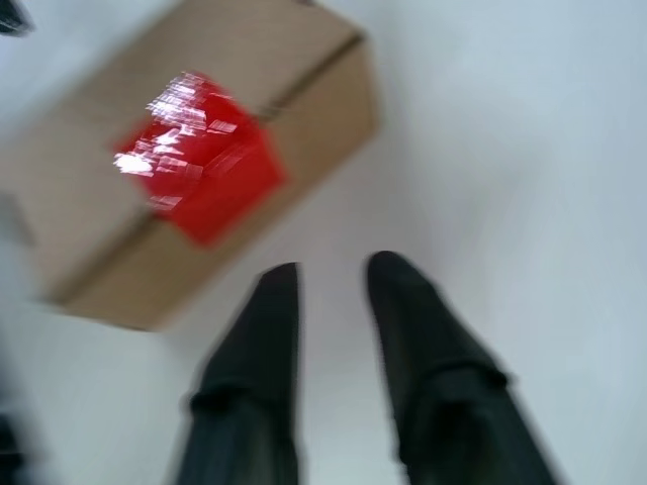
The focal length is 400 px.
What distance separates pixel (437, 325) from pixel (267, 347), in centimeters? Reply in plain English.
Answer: That's roughly 2.8 cm.
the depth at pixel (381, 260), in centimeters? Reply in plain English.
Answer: About 8.8 cm from the camera.
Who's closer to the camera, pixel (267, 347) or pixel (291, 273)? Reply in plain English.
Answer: That would be pixel (267, 347).
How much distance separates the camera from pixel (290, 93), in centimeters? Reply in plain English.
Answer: 13.5 cm from the camera.
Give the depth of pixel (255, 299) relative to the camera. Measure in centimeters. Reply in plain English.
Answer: Depth: 7.7 cm.
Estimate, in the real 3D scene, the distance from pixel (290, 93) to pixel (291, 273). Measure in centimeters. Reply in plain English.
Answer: Roughly 7.3 cm.
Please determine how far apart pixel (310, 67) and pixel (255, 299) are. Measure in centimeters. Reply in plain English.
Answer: Estimated: 9.1 cm.
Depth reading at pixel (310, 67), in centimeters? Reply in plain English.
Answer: Estimated at 13.5 cm.
